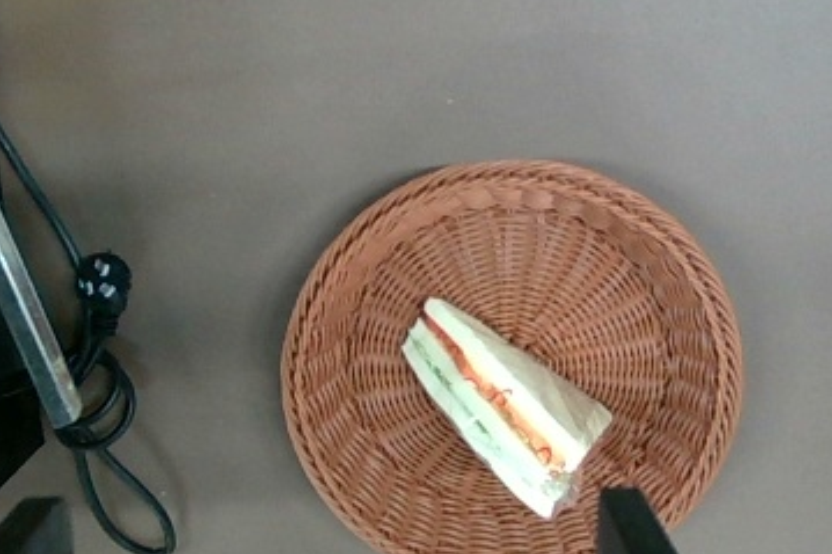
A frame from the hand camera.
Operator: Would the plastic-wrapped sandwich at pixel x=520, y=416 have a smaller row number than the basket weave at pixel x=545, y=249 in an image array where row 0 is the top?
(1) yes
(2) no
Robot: 2
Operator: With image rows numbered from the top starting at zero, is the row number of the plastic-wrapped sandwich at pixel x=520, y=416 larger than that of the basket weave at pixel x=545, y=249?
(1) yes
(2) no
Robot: 1
